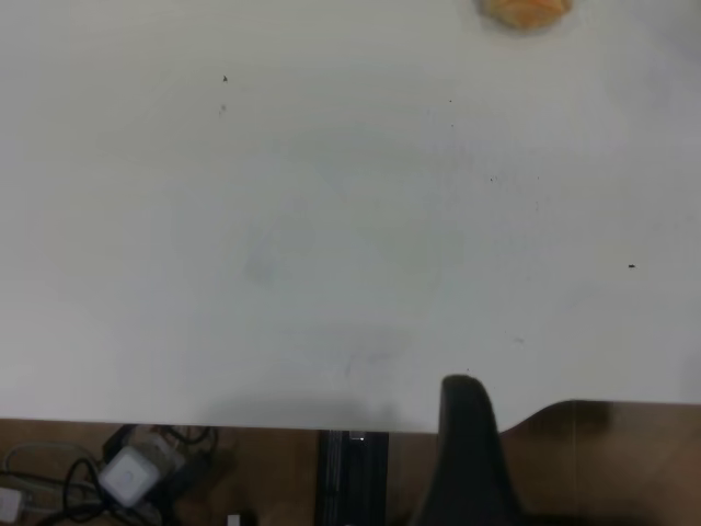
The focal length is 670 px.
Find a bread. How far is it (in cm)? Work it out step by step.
Pixel: (527, 15)
Edges: (491, 15), (562, 15)
Apparent size = 562 - 491 = 71 px
Physical size ~ 4.8 cm
Depth = focal length * physical size / apparent size = 670 * 4.8 / 71 = 45.3 cm
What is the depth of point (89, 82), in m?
0.457
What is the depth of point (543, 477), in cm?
122.7
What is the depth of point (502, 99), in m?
0.464
